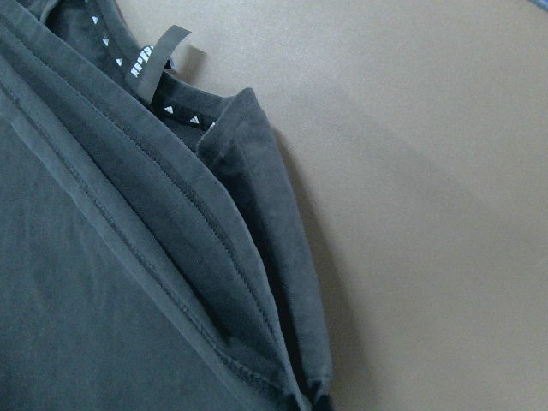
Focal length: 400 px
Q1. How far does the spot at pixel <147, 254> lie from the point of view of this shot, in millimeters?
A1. Roughly 228 mm.

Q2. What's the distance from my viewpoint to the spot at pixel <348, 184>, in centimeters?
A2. I'd say 22.7 cm.

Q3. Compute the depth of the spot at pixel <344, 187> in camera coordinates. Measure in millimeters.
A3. Roughly 227 mm from the viewpoint.

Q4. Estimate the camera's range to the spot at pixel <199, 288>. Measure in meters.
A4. I'd estimate 0.219 m.

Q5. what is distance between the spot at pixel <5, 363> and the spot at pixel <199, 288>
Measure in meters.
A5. Just about 0.149 m.

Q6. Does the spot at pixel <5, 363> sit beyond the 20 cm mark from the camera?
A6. Yes.

